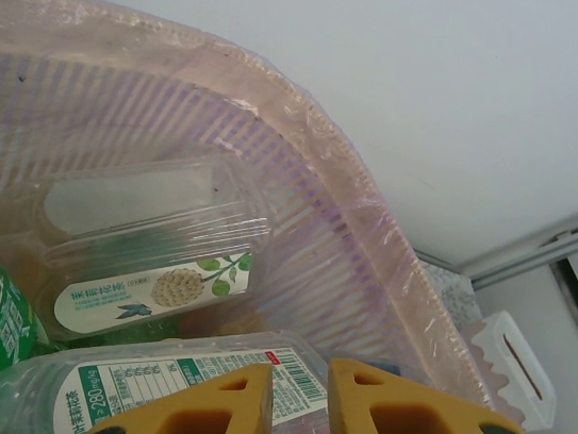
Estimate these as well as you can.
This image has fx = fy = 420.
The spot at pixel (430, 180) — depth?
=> roughly 71.0 cm
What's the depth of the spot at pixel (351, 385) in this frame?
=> roughly 7.6 cm
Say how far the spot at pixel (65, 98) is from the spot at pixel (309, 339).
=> roughly 16.2 cm
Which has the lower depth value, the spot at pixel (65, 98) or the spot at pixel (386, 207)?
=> the spot at pixel (65, 98)
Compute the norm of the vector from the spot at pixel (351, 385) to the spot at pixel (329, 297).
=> roughly 14.6 cm
